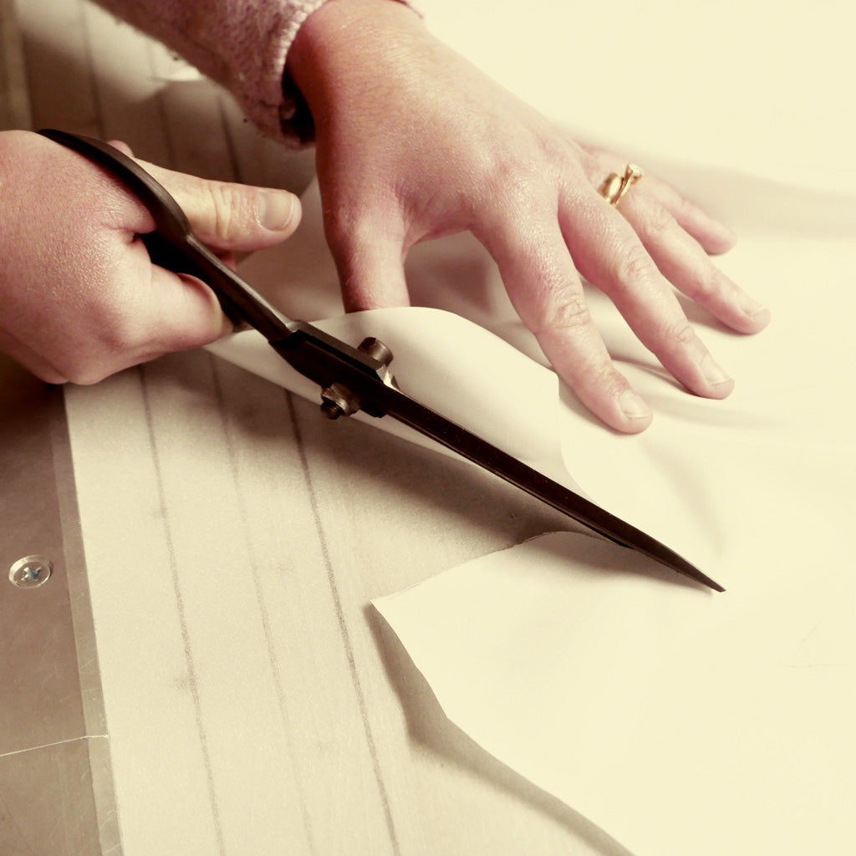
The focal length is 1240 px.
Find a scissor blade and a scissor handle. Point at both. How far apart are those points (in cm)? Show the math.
Scissor blade: at (456, 438), depth: about 41.0 cm
Scissor handle: at (180, 239), depth: about 42.7 cm
Offset in the image plane: about 11.7 cm
Depth offset = 42.7 - 41.0 = 1.7 cm
Straight-line distance = sqrt(offset in the image plane^2 + depth offset^2) = sqrt(11.7^2 + 1.7^2) = 11.8 cm
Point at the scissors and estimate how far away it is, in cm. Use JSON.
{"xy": [348, 361], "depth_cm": 41.8}
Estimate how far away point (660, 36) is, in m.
0.550
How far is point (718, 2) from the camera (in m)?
0.555
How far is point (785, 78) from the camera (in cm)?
53.2
